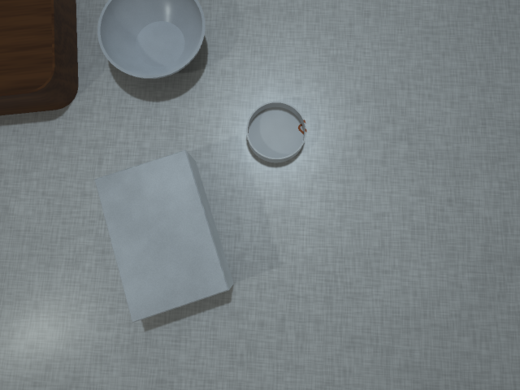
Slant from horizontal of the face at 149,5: 44°
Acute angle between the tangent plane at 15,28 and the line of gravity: 90°
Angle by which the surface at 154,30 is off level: 0°
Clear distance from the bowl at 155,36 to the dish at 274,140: 6.6 centimetres
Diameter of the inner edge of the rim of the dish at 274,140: 4.9 centimetres
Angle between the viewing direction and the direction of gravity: 8°
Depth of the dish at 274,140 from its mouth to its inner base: 0.9 centimetres
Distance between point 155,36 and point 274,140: 14.7 centimetres
